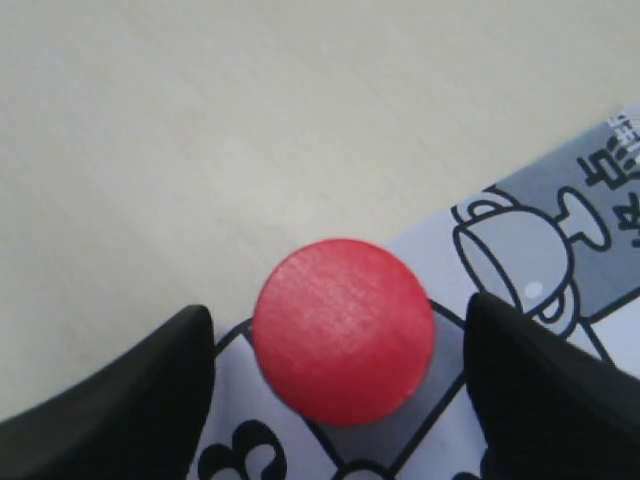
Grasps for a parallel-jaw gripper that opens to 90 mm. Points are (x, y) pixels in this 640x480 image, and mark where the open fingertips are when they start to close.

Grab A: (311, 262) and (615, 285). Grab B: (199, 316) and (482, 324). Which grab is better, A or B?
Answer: B

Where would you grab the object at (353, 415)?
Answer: [[232, 296], [454, 375]]

